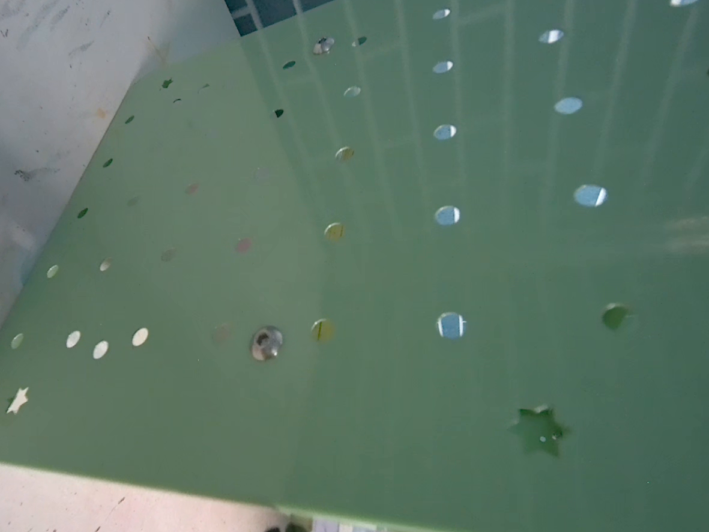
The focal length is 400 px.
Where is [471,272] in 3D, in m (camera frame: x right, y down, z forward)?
(0.026, 0.002, 0.102)

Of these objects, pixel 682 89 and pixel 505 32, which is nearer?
pixel 682 89

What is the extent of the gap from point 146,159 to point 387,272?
0.431 ft

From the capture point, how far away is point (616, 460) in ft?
0.244

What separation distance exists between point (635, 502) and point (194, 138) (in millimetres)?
176

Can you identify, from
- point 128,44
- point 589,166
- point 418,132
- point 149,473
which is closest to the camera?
point 149,473

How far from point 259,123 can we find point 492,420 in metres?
0.132

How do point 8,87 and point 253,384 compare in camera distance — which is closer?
point 253,384

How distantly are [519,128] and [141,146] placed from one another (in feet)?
0.516

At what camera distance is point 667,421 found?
0.077 m

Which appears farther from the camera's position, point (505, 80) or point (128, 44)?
point (128, 44)

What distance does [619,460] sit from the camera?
0.074 m

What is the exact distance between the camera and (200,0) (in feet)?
1.012

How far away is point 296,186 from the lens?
0.137 meters

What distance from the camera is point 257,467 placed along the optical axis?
0.085 m

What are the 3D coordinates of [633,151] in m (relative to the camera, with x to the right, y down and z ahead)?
(0.062, -0.024, 0.111)

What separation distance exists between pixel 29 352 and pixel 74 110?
0.118m

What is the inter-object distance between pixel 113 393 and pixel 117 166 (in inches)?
4.52

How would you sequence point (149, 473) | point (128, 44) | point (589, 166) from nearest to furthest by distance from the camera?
point (149, 473), point (589, 166), point (128, 44)

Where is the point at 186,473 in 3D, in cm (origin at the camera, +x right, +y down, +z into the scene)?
(-4.0, 4.7, 8.7)

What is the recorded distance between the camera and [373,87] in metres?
0.155

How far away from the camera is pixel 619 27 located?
136mm

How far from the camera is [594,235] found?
0.100 m
